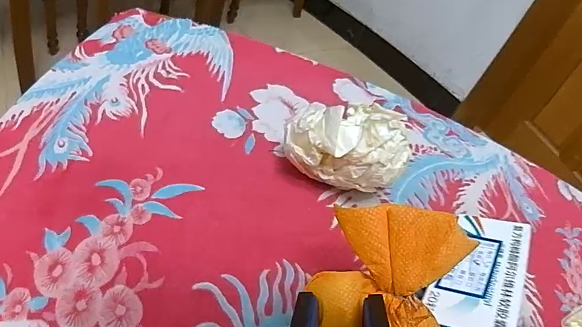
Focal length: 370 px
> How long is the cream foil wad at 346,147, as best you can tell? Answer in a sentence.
The physical length of the cream foil wad at 346,147 comes to roughly 0.069 meters.
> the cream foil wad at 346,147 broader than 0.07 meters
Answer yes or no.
no
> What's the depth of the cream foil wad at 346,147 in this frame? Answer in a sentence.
The scene depth at the cream foil wad at 346,147 is 0.185 meters.
